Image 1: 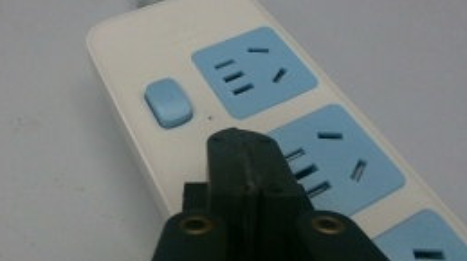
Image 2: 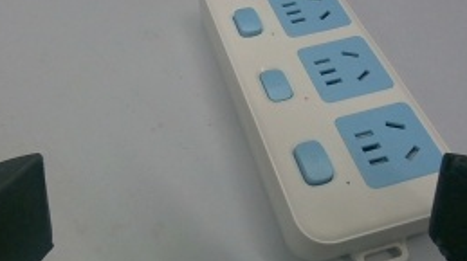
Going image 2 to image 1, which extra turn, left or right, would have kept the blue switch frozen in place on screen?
left
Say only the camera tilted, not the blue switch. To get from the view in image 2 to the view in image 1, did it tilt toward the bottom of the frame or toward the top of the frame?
toward the bottom of the frame
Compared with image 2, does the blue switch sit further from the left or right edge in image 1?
right
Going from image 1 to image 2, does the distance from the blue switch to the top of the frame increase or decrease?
increase
